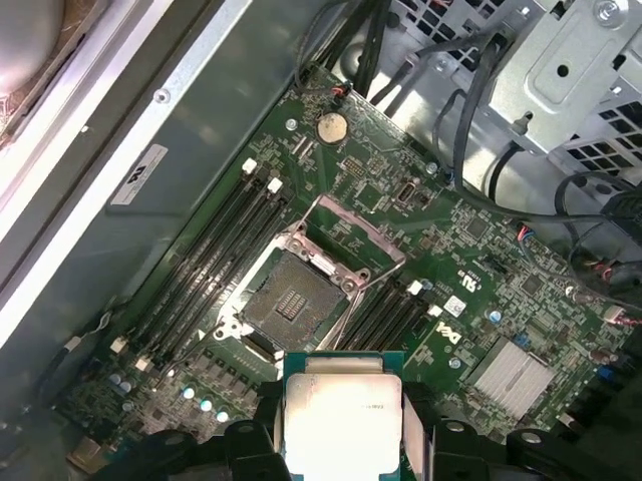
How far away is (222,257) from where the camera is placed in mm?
275

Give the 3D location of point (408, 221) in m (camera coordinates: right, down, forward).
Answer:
(0.062, -0.017, 0.281)

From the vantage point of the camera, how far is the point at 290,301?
0.918ft

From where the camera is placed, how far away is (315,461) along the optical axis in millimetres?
142

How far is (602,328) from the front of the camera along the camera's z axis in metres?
0.292

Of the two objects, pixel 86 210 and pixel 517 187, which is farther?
pixel 517 187

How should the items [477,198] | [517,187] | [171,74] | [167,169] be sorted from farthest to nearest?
[517,187]
[477,198]
[167,169]
[171,74]

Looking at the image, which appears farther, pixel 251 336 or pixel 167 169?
pixel 251 336

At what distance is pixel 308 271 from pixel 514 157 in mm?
174

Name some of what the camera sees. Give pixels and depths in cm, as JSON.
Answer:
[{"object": "socket", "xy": [292, 302], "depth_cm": 28.0}]

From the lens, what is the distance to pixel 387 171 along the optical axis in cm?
27.8

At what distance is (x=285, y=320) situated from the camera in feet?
0.919

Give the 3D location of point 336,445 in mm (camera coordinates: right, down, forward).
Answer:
(6, 72, 142)

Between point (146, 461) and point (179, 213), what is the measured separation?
17.9 centimetres

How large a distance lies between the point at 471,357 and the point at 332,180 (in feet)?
0.539

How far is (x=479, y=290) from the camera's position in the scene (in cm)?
28.7

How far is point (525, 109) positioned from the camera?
195mm
